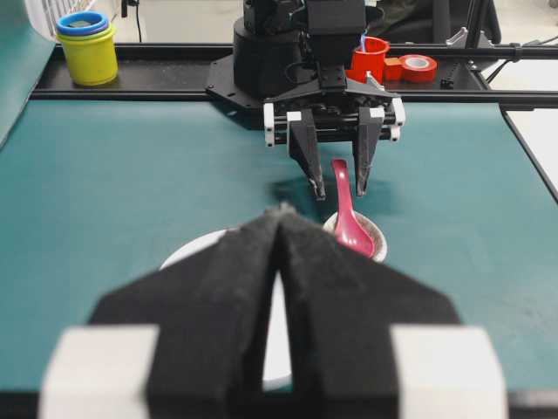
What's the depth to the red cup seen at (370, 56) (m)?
0.739 metres
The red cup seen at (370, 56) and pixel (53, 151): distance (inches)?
16.5 inches
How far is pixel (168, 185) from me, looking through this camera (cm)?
59.3 centimetres
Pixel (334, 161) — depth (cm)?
56.8 centimetres
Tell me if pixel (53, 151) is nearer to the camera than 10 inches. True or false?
False
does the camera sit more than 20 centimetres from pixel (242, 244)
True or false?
False
